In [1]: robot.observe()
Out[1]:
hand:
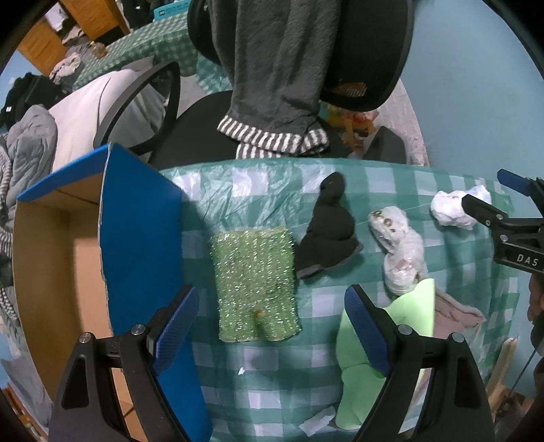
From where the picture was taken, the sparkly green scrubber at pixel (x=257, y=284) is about 18 cm away.
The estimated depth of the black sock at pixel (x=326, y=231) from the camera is 16 cm.
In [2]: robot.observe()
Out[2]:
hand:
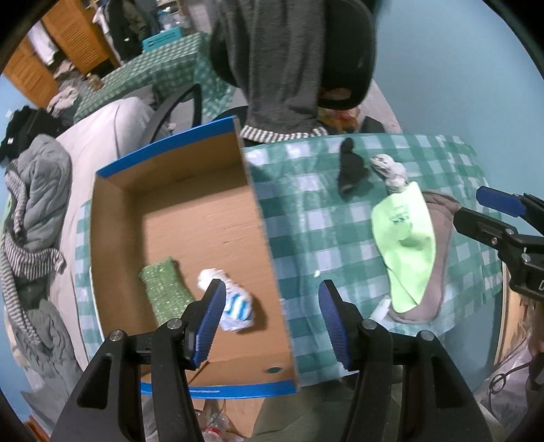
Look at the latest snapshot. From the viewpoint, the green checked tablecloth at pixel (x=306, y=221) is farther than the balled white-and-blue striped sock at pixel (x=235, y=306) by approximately 8 cm.
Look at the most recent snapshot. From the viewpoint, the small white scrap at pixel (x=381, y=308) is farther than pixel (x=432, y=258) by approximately 4 cm.
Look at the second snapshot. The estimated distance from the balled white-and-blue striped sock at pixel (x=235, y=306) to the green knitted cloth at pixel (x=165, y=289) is 13 cm.
